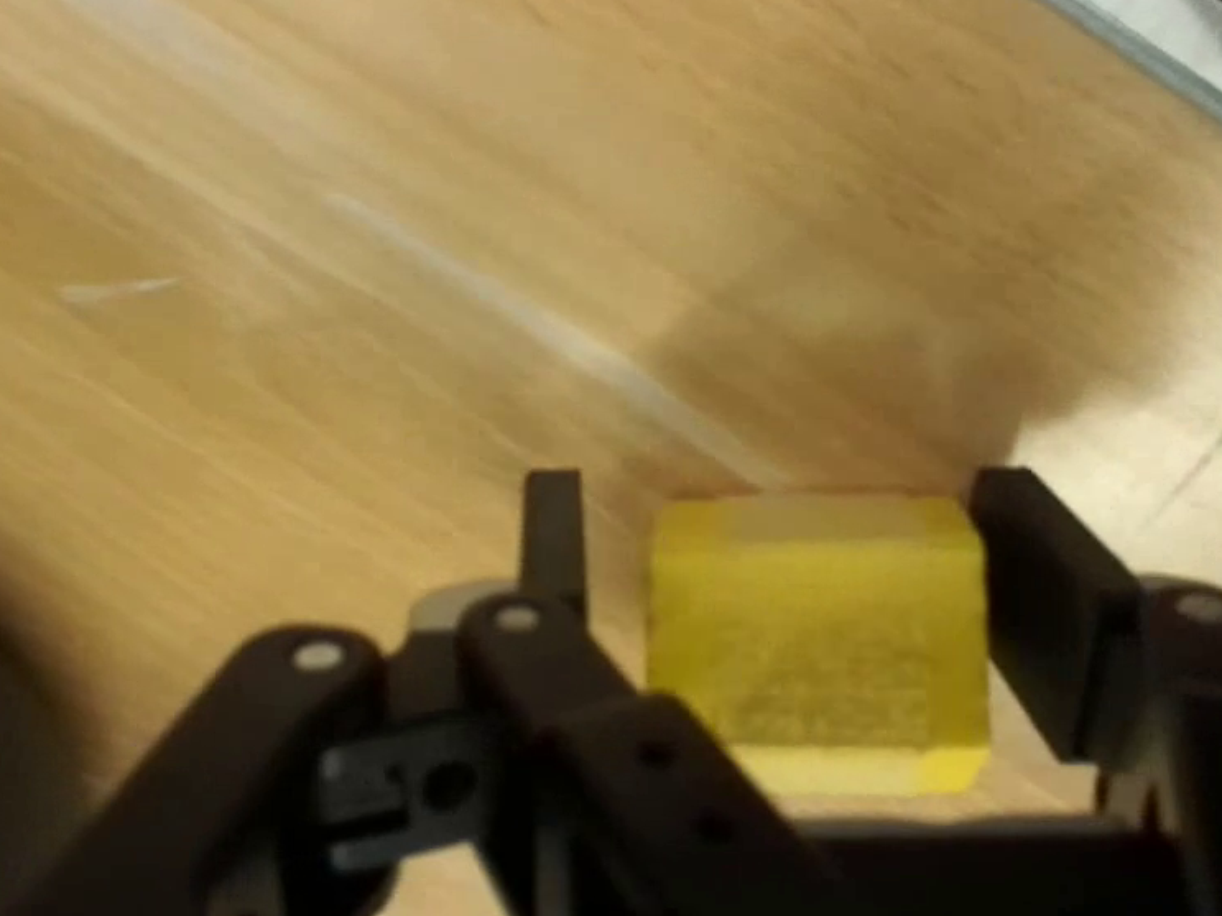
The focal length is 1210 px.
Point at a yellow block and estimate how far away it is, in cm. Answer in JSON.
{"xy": [814, 589], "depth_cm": 14.1}
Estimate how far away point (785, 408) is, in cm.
16.1
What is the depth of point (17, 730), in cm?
17.7
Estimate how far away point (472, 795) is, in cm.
11.9
